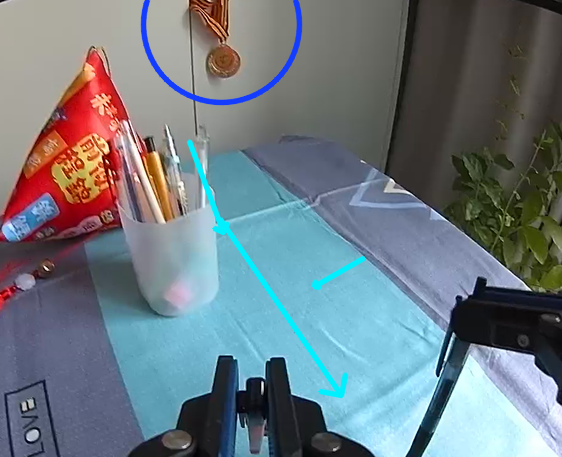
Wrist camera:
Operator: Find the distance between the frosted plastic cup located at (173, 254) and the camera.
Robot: Approx. 25.7 cm
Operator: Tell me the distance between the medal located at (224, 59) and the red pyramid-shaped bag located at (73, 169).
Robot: Approx. 44.5 cm
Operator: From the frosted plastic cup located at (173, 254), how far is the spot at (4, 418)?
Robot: Approx. 18.3 cm
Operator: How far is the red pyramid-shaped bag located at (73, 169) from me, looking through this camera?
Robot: Approx. 30.2 cm
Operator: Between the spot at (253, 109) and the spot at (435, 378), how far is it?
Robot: Approx. 64.8 cm
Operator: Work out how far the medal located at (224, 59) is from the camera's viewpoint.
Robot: Approx. 65.0 cm
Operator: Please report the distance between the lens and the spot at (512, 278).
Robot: Approx. 35.3 cm
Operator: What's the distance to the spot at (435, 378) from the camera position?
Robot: Approx. 25.0 cm
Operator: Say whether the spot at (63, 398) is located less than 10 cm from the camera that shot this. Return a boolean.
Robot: False
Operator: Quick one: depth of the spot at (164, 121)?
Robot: Approx. 67.6 cm
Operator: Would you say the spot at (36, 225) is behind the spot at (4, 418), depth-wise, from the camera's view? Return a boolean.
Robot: True
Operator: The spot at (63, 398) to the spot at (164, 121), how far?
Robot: Approx. 57.2 cm
